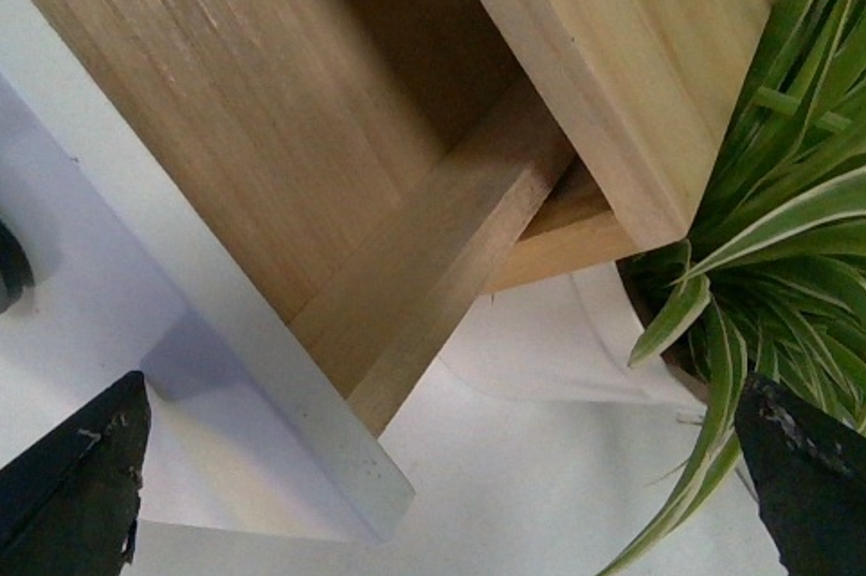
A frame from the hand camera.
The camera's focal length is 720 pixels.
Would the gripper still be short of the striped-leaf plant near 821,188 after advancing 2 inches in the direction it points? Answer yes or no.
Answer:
yes
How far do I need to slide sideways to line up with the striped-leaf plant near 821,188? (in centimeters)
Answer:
right: 9.5 centimeters
